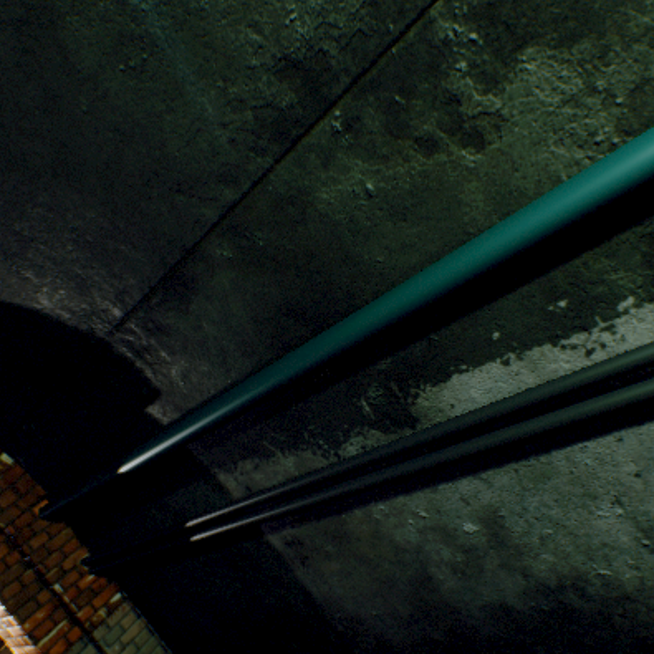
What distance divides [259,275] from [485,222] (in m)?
0.88

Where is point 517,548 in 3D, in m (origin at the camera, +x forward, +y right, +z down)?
(2.05, 0.77, 0.90)

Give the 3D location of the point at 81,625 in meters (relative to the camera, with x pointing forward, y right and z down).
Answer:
(3.74, -1.87, 2.28)

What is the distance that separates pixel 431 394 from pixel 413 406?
0.10 meters

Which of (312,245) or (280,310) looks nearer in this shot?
(312,245)

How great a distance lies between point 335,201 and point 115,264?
3.58 feet

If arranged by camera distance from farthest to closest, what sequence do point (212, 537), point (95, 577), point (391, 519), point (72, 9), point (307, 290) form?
point (95, 577) > point (212, 537) > point (391, 519) > point (307, 290) > point (72, 9)

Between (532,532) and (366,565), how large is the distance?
0.90 metres

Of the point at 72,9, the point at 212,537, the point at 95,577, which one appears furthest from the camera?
the point at 95,577

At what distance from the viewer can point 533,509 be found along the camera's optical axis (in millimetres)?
1948

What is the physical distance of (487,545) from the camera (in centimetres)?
211

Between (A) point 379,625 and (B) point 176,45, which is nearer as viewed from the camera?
(B) point 176,45

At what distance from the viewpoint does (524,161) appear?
154 cm

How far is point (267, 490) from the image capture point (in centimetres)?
252

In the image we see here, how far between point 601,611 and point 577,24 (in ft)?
6.48

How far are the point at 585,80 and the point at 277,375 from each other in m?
1.36

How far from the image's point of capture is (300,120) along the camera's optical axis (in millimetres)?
1743

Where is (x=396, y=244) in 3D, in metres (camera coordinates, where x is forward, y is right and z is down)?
(1.81, 0.23, -0.26)

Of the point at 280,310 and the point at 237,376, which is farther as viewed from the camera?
the point at 237,376

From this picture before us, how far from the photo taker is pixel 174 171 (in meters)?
1.99

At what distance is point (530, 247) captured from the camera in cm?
152

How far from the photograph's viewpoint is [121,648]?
149 inches

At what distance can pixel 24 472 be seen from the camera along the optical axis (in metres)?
3.89
